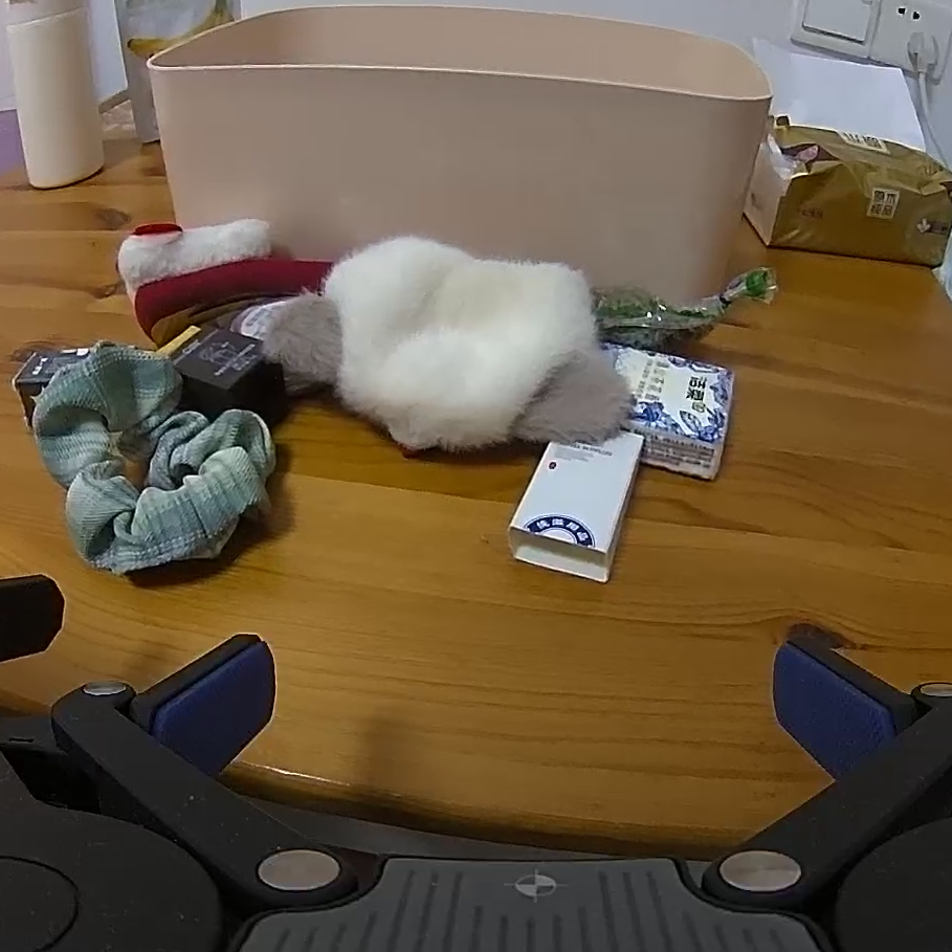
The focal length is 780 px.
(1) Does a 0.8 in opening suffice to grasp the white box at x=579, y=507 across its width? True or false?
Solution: false
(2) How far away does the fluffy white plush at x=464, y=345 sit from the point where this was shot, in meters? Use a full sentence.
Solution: The estimated depth of the fluffy white plush at x=464, y=345 from the camera is 0.265 m.
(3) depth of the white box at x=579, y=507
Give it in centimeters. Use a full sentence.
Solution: The camera sees the white box at x=579, y=507 at a depth of 24.7 cm.
